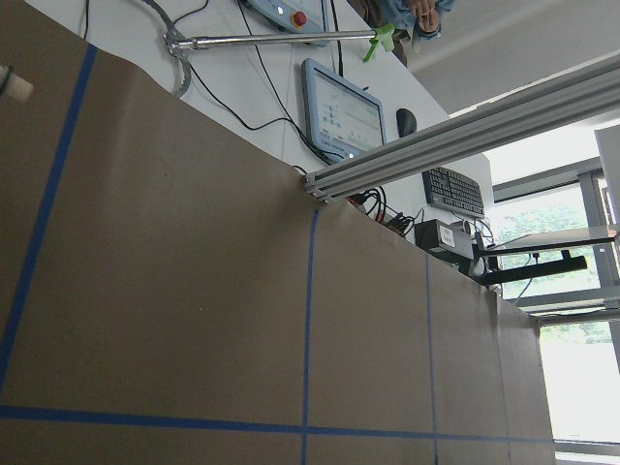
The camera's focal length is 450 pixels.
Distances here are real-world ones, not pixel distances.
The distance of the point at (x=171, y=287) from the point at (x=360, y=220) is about 17.3 in.
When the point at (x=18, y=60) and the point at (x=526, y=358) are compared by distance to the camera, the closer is the point at (x=18, y=60).
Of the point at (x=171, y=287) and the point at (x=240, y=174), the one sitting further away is the point at (x=240, y=174).
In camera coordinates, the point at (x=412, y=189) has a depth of 51.9 in.
